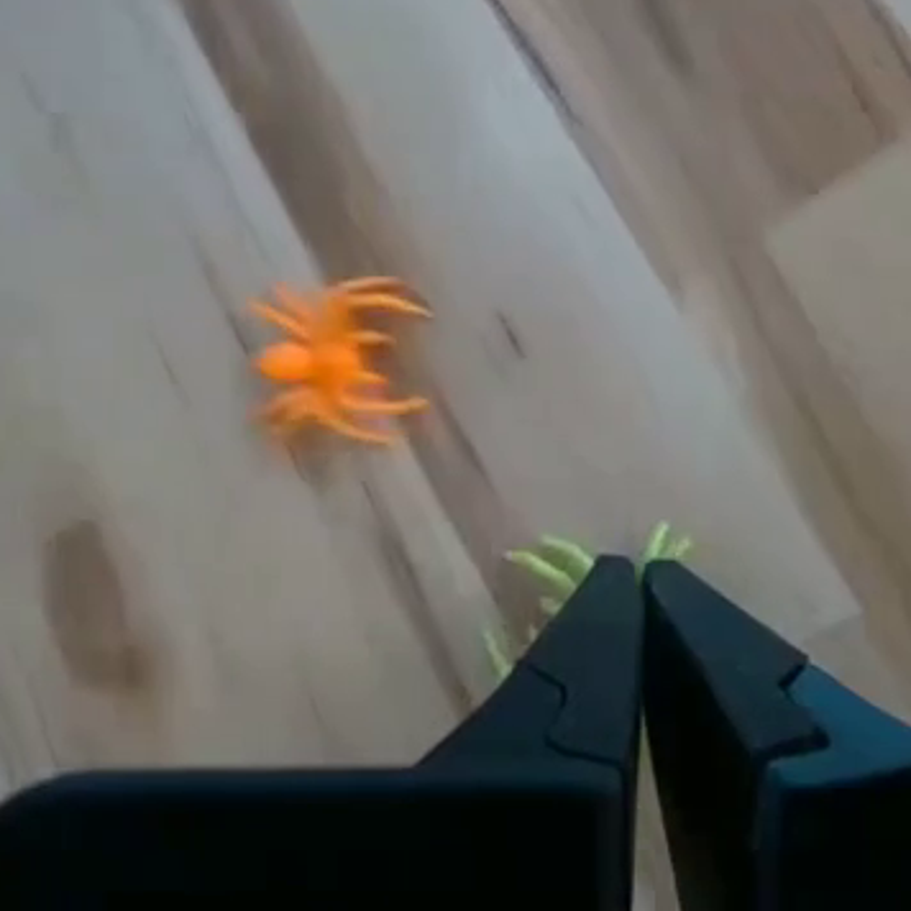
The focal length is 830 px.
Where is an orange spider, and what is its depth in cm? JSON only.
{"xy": [328, 367], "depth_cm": 12.6}
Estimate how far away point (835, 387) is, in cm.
10.7
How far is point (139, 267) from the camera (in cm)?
13.9
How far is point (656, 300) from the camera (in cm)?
11.4
